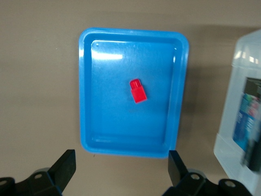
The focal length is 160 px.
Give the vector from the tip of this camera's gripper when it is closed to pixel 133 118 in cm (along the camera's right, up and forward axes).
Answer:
(1.4, 0.8, 28.1)

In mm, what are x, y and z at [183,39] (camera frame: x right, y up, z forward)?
(119, 139, 364)

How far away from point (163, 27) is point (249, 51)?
7.84 inches

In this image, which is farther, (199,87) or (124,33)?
(199,87)

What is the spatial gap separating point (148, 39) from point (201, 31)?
0.14 m

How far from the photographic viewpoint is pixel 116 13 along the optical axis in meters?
0.38

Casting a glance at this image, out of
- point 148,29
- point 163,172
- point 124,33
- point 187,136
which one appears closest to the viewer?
point 124,33

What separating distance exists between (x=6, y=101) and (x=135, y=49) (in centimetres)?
39.0

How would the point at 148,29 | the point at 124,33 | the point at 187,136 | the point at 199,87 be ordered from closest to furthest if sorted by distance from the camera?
1. the point at 124,33
2. the point at 148,29
3. the point at 199,87
4. the point at 187,136

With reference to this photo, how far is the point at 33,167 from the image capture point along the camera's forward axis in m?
0.49

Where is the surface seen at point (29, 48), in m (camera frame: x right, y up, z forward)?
(-0.265, 0.133, 0.408)

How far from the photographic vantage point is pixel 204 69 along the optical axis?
40.9cm

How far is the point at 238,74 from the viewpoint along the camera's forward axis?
0.39 meters

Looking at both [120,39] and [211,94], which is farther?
[211,94]

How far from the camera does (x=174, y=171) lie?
0.411 feet

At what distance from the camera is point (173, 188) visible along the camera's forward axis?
8.7 centimetres

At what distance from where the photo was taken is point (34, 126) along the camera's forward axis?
0.46 m

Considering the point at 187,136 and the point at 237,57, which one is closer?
the point at 237,57

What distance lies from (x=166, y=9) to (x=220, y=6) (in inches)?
5.02

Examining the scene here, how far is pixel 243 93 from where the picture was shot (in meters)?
0.34

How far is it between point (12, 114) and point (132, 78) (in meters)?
0.36

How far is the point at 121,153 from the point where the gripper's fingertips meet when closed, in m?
0.29

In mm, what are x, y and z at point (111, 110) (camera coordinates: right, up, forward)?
(-55, -30, 441)

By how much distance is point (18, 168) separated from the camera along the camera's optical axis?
495 millimetres

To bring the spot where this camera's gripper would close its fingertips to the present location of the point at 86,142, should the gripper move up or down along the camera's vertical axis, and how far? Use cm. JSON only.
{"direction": "down", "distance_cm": 5.8}

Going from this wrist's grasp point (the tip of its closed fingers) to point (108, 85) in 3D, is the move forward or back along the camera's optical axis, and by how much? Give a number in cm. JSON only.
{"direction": "forward", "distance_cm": 26.0}

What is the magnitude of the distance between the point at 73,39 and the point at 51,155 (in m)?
0.35
